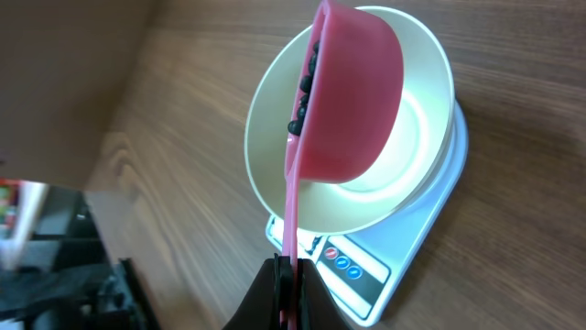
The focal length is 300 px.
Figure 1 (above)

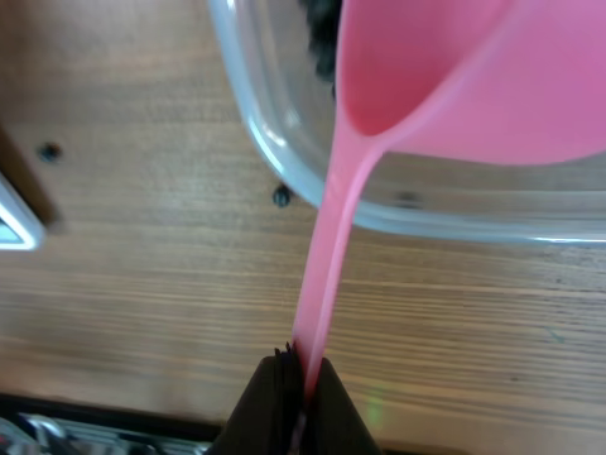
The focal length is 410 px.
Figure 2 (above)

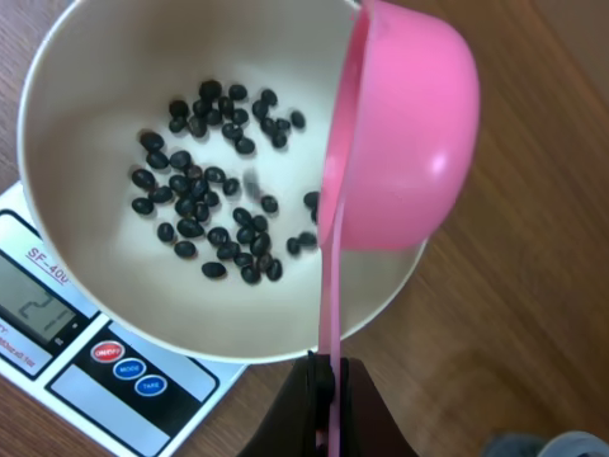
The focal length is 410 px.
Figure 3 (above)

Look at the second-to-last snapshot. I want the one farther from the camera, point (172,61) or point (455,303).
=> Point (455,303).
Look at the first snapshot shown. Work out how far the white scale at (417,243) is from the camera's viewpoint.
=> 0.234 meters.
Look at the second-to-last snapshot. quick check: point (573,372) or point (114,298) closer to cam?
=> Point (573,372).
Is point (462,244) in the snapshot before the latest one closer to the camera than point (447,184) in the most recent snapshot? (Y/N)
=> N.
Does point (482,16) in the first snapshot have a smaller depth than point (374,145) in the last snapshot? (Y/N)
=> N.
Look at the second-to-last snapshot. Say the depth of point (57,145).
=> 0.206 meters.
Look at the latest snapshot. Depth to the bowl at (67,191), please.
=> 0.163 meters.
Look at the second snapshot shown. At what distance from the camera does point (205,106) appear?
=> 0.176 meters.
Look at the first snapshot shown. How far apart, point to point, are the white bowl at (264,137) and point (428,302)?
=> 0.195 meters.
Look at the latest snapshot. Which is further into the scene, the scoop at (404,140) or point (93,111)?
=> Point (93,111).
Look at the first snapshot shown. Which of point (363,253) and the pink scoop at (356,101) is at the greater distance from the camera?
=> Point (363,253).
